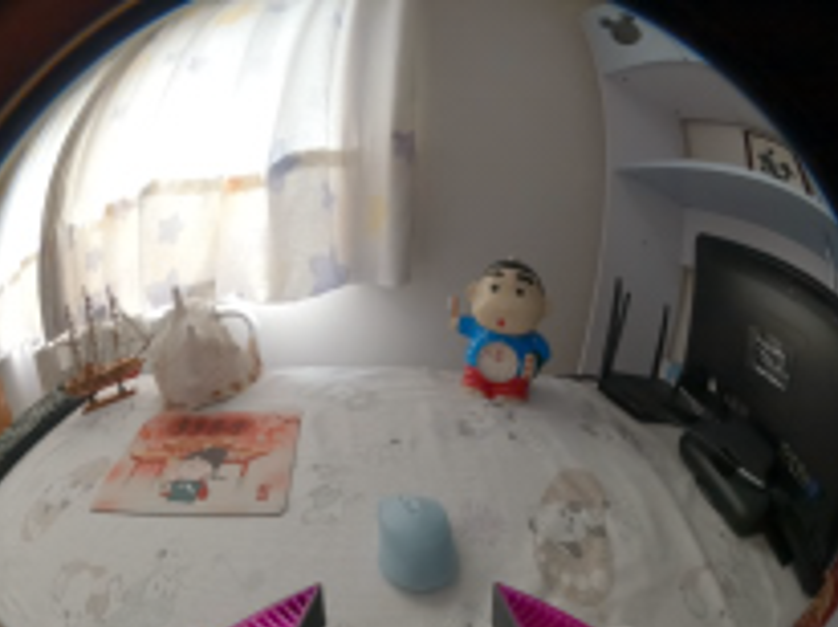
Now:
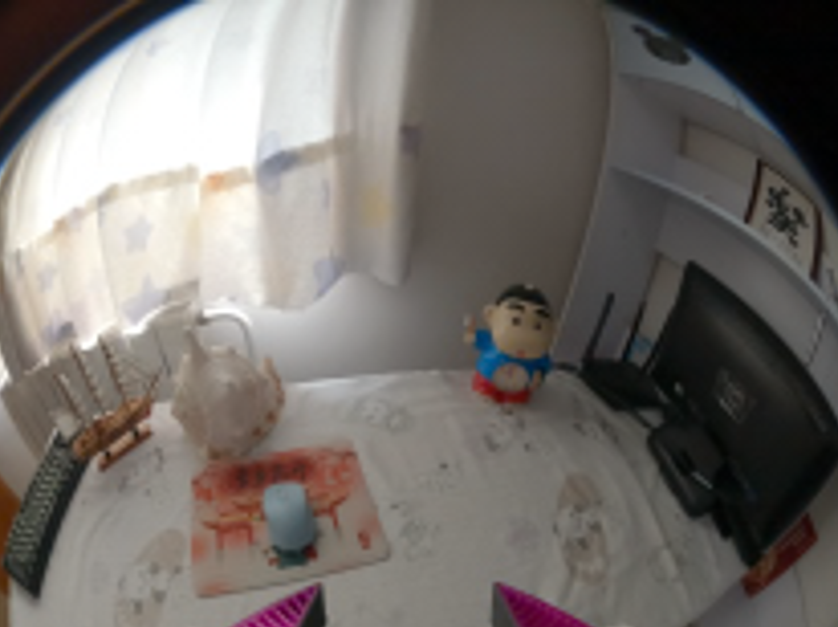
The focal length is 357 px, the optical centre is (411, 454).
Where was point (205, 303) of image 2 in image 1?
[218, 298]
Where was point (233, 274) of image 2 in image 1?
[242, 270]
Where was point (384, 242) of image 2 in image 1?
[382, 245]
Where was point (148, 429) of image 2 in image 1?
[133, 389]
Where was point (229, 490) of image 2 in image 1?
[166, 434]
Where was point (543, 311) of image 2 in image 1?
[527, 278]
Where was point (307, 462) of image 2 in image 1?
[248, 421]
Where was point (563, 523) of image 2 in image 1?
[545, 519]
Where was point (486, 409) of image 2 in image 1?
[469, 399]
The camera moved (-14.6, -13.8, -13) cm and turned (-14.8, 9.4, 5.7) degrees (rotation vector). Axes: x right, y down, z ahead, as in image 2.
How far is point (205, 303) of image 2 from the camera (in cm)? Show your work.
Same point in image 1: (218, 298)
Lens distortion: too large to triangulate
Depth: about 61.6 cm
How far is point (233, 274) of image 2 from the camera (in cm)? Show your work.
Same point in image 1: (242, 270)
Lens distortion: too large to triangulate
Depth: about 56.9 cm
